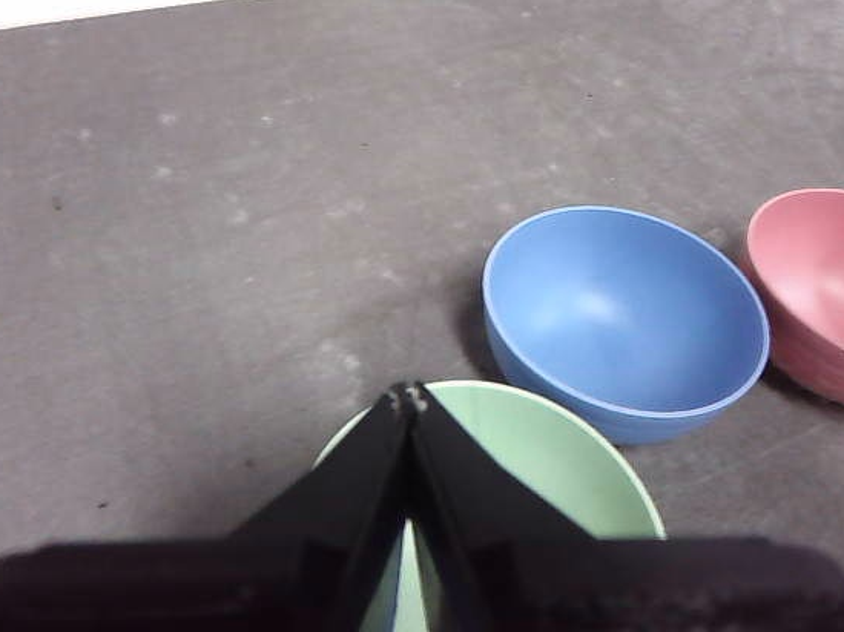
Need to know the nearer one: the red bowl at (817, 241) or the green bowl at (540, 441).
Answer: The green bowl
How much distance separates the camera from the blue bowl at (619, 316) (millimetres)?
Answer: 442 mm
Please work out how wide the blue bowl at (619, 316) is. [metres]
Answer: 0.147 m
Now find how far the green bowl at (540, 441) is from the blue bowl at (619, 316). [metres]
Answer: 0.143 m
